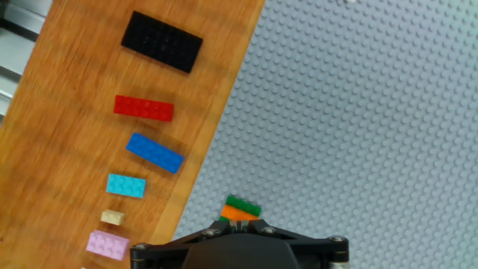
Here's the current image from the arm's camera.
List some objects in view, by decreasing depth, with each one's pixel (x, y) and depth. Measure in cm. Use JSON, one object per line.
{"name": "blue lego brick", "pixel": [117, 184], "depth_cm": 29.7}
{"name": "green lego brick", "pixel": [255, 211], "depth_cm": 29.4}
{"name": "pink lego brick", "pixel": [101, 243], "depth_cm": 29.3}
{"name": "beige lego brick", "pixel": [109, 216], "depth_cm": 29.3}
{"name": "orange lego brick", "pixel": [228, 212], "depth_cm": 29.2}
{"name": "gray lego baseplate", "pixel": [358, 121], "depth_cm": 29.2}
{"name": "black lego brick", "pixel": [152, 38], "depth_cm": 29.0}
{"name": "blue lego brick", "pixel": [140, 145], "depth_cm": 29.0}
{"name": "red lego brick", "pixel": [137, 107], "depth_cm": 28.8}

